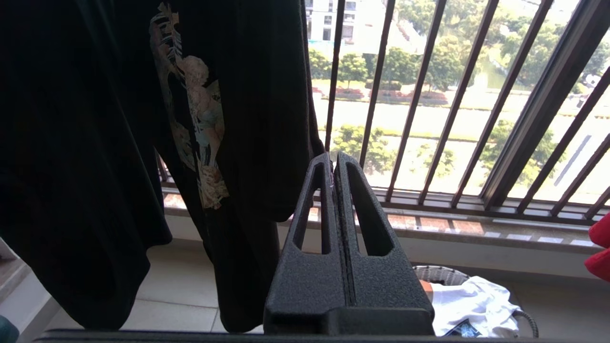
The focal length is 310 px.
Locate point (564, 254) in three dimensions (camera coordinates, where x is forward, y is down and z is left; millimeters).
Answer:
(1245, 327, -1070)

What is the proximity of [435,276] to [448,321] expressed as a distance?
0.201 meters

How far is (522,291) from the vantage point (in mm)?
1315

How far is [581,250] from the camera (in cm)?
121.7

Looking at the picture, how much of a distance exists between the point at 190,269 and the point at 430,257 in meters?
1.070

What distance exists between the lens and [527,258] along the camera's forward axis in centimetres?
128.2

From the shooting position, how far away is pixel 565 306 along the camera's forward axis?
1.273m

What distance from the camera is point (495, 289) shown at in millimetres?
922

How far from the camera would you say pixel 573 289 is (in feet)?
4.360

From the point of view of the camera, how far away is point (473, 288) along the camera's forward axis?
934 millimetres

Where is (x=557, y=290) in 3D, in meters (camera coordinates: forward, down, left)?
(1.323, 0.507, -1.107)

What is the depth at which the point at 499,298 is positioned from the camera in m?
0.890

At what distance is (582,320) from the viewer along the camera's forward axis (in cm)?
123.1

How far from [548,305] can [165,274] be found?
5.408 ft

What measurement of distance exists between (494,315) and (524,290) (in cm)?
65.4

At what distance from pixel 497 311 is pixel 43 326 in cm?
142.7

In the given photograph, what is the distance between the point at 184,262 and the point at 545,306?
1575 mm

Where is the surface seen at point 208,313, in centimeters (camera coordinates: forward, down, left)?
(126.9, 57.3, 39.0)
